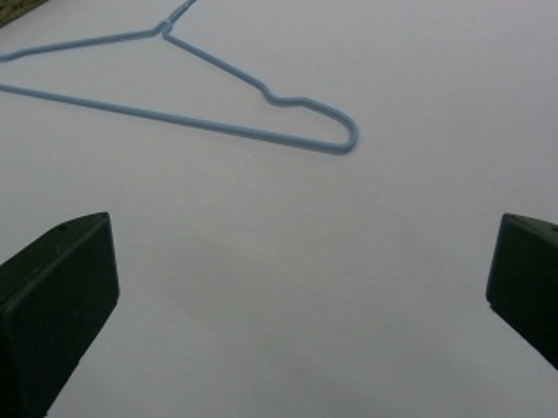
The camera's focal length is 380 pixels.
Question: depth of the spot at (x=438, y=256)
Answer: About 19.8 cm.

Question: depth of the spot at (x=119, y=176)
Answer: About 24.8 cm.

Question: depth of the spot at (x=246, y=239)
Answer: About 21.3 cm.

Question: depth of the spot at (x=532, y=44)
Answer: About 29.1 cm.

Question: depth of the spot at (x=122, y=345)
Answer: About 18.3 cm.

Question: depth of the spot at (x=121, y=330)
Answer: About 18.8 cm.

